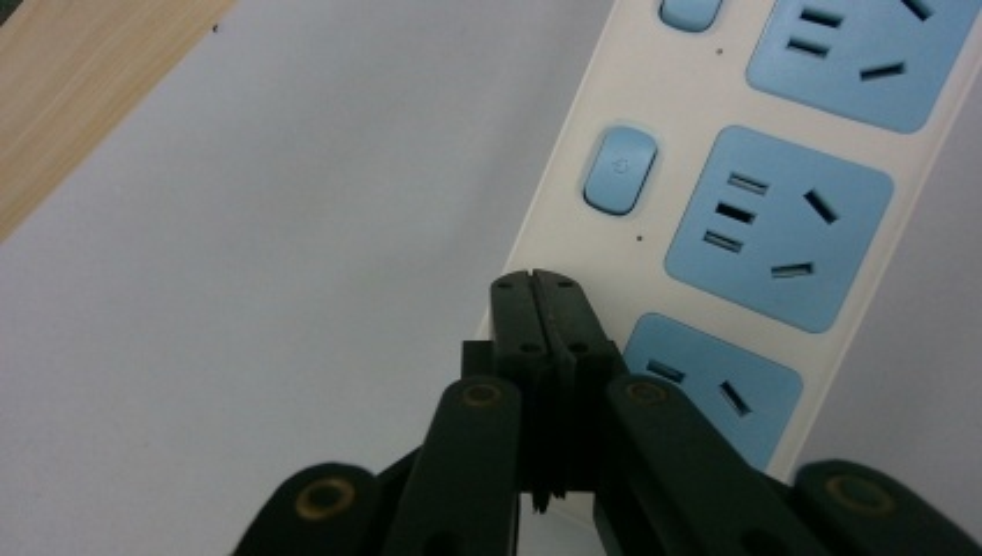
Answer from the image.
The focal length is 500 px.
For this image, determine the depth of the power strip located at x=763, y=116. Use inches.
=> 4.0
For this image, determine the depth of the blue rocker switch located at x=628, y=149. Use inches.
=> 4.2
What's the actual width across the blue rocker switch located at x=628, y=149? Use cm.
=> 1.2
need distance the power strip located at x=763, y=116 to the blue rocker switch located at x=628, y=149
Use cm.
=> 2.7
